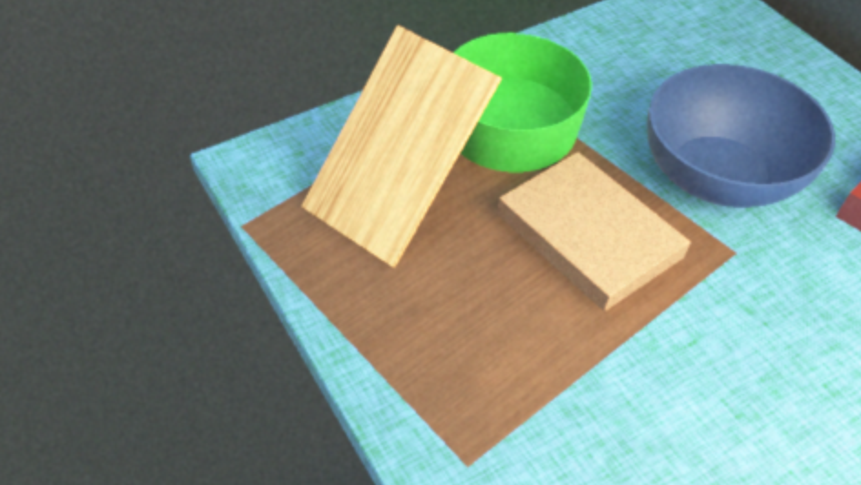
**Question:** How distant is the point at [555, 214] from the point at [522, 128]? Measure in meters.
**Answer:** 0.17

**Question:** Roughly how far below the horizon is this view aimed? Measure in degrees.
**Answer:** 51

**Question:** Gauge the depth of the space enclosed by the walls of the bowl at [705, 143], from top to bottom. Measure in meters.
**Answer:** 0.07

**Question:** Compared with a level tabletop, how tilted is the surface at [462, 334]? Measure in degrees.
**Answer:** 0

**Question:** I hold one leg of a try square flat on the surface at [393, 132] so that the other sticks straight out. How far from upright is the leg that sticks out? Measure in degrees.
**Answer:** 42

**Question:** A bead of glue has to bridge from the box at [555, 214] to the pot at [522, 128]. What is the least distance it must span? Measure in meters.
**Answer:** 0.02

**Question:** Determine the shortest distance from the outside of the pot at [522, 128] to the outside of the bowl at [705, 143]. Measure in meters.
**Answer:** 0.07

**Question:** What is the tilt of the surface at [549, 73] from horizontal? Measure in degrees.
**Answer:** 86

